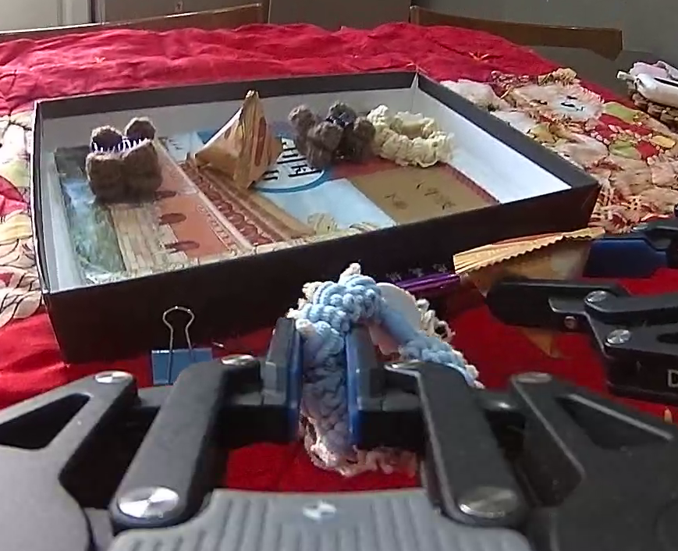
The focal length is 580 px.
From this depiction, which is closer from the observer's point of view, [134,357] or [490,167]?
[134,357]

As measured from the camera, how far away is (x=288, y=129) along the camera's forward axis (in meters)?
0.427

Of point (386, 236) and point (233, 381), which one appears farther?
point (386, 236)

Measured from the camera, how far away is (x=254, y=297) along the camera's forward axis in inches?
9.90

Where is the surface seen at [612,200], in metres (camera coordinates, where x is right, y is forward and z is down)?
(0.209, 0.407, -0.052)

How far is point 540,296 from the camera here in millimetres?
202

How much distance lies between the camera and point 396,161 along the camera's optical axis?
1.325ft

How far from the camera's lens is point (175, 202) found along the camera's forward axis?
33.2 centimetres

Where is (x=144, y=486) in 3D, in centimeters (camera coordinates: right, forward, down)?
(-2.3, 6.6, 2.7)

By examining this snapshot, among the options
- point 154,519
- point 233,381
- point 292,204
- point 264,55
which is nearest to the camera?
point 154,519

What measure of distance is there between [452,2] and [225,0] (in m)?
0.658

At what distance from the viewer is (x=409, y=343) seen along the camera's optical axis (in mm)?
163

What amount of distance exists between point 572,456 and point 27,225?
318 mm

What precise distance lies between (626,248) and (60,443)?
0.692 feet

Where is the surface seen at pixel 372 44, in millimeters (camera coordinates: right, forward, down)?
(42, 663, -278)

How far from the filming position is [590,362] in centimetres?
26.3

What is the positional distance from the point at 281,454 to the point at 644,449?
0.162 m

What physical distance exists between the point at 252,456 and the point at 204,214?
162mm

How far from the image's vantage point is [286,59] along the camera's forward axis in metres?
0.597

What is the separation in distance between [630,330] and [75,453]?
0.149 metres

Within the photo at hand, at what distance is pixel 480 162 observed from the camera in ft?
1.361

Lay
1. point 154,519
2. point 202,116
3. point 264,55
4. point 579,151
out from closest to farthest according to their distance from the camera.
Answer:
point 154,519 < point 202,116 < point 579,151 < point 264,55
